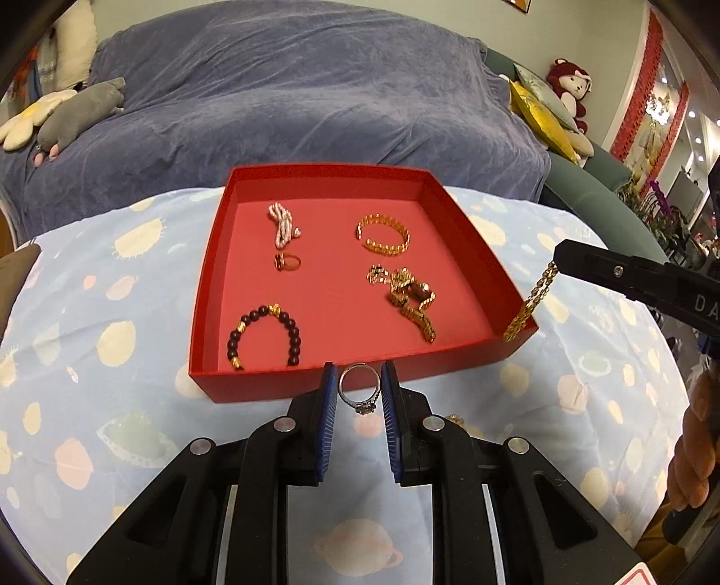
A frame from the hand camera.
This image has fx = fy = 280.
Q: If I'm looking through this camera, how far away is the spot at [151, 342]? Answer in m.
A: Roughly 0.174 meters.
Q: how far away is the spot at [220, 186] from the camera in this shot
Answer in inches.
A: Around 25.6 inches.
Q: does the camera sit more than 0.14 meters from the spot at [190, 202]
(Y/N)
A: Y
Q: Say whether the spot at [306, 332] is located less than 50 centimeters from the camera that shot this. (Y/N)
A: Y
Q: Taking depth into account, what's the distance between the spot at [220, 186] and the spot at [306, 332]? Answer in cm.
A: I get 65.8 centimeters.
